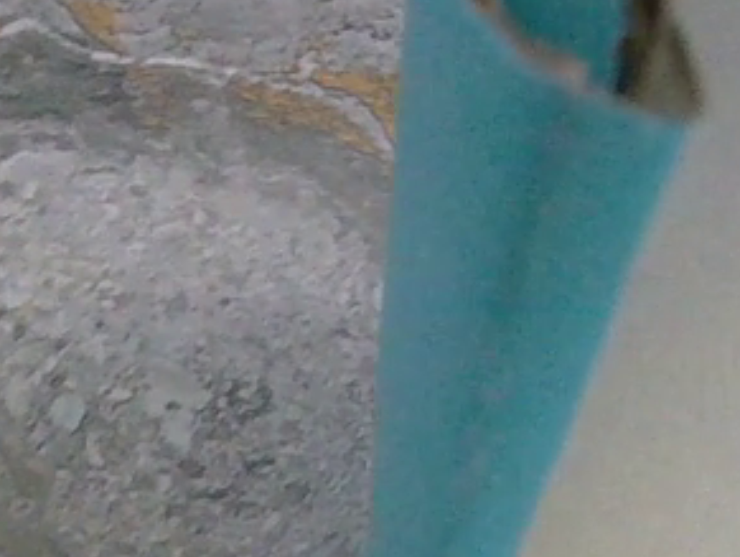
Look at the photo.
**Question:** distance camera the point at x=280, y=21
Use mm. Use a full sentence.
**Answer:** The depth of the point at x=280, y=21 is 130mm.

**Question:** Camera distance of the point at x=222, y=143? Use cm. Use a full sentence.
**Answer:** From the viewpoint of this photo, the point at x=222, y=143 is 12.5cm away.

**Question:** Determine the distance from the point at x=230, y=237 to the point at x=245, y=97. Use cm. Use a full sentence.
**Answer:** From the point at x=230, y=237 to the point at x=245, y=97 it is 1.8cm.

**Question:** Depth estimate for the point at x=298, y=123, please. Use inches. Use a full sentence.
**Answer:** The depth of the point at x=298, y=123 is 5.1in.

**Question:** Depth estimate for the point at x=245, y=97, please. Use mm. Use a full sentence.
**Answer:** Looking through the camera, the point at x=245, y=97 is about 127mm away.

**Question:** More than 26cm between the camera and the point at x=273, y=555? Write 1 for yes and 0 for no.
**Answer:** 0

